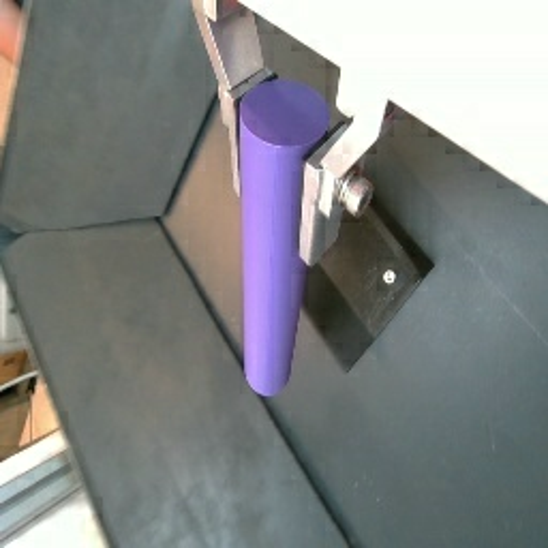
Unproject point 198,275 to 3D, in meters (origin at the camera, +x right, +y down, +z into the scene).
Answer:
(-0.097, 0.001, 0.466)

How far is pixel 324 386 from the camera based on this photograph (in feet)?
1.231

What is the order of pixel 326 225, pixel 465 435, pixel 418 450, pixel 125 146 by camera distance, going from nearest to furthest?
pixel 326 225 → pixel 465 435 → pixel 418 450 → pixel 125 146

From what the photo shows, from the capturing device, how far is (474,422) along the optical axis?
298mm

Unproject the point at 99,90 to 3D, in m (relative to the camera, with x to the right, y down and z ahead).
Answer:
(-0.207, -0.169, 0.407)

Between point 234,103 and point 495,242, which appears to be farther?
point 495,242

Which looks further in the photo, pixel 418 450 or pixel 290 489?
pixel 290 489

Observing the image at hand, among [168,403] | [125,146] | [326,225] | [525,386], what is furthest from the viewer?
[125,146]

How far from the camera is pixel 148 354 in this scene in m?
0.430

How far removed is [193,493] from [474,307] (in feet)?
1.069

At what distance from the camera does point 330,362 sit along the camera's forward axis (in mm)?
369

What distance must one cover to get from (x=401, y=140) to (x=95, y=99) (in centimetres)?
36.0

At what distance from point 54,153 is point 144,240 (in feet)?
0.462

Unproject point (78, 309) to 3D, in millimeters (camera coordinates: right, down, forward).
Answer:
(-256, 36, 448)

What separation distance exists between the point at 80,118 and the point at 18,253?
0.180m

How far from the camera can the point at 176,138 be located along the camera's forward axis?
0.435 meters

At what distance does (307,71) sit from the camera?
355 millimetres

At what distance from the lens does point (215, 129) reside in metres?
0.428

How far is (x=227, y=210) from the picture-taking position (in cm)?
42.8

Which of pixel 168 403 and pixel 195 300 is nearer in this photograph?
pixel 168 403

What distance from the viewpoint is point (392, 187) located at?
1.046ft

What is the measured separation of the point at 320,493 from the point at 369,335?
6.42 inches

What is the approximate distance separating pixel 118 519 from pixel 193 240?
0.266 meters
